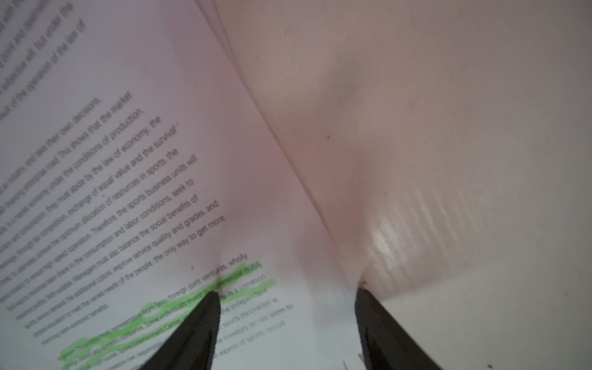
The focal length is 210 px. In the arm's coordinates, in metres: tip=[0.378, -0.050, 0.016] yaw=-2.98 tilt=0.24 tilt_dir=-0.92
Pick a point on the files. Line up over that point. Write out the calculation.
Files: at (128, 192)
Where the gripper would land: (283, 297)
Offset right in the picture ≈ -0.068 m
Offset up in the picture ≈ 0.048 m
Picture right, in the arm's axes = (cos(yaw), sin(yaw)) = (cos(-2.98), sin(-2.98)) = (-0.987, -0.161)
Picture up, in the arm's axes = (-sin(yaw), cos(yaw)) = (0.161, -0.987)
Move = offset right × picture right + offset up × picture up = -0.068 × (-0.987, -0.161) + 0.048 × (0.161, -0.987) = (0.075, -0.036) m
New position = tip + move = (0.378, -0.050) + (0.075, -0.036) = (0.453, -0.086) m
Distance to move = √(0.075² + (-0.036)²) = 0.083 m
Lined up before the move (within 0.02 m)? 0.083 ≥ 0.02, so no
